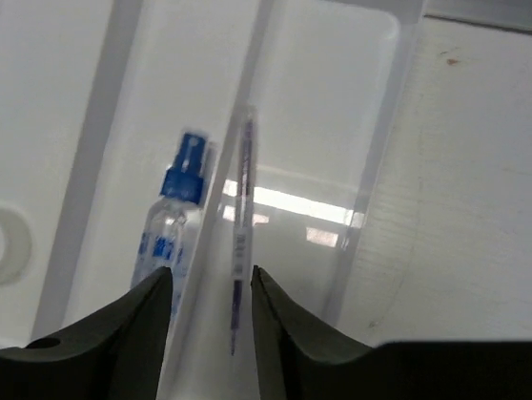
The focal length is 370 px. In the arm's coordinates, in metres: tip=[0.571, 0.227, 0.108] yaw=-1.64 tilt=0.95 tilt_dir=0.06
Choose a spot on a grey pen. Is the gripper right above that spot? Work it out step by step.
Grey pen: pixel (241, 224)
Going straight down, the gripper lands at: (238, 269)
Error right in the picture: about 0.002 m
Error up in the picture: about 0.026 m
Picture right, in the arm's axes = (cos(yaw), sin(yaw)) = (cos(-1.64), sin(-1.64)) = (-0.069, -0.998)
Picture up, in the arm's axes = (-sin(yaw), cos(yaw)) = (0.998, -0.069)
Move = error right * picture right + error up * picture up = 0.002 * (-0.069, -0.998) + 0.026 * (0.998, -0.069) = (0.026, -0.004) m
Goal = tip + move = (0.571, 0.227) + (0.026, -0.004) = (0.597, 0.223) m
Distance to move = sqrt(0.026^2 + (-0.004)^2) = 0.026 m
Lined up (within 0.02 m)? 0.026 >= 0.02, so no
